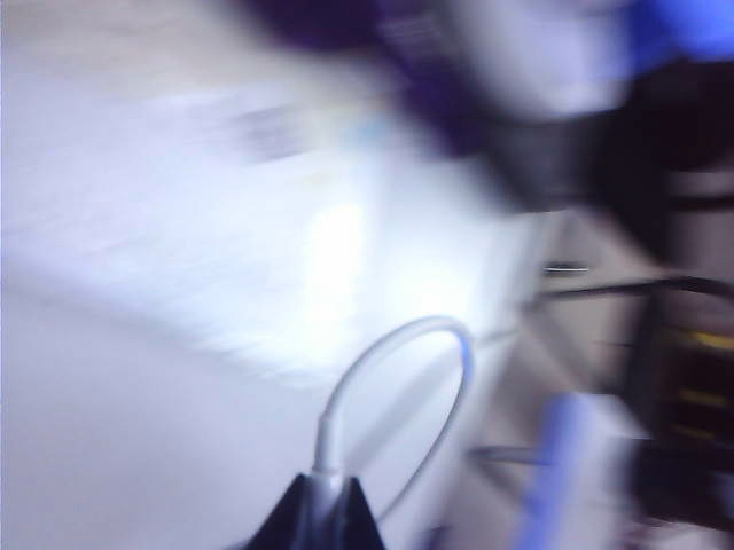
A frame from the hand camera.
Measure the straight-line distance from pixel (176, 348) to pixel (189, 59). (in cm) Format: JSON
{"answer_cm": 14.5}
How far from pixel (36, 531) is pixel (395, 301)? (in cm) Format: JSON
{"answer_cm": 21.3}
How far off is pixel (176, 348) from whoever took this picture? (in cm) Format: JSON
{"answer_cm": 24.1}
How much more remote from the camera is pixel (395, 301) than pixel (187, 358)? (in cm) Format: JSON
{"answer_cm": 9.0}
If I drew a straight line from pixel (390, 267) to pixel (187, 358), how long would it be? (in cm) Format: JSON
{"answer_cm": 14.2}
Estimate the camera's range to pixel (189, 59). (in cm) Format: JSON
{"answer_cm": 26.3}
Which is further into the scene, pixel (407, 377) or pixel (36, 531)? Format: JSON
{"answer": "pixel (407, 377)"}
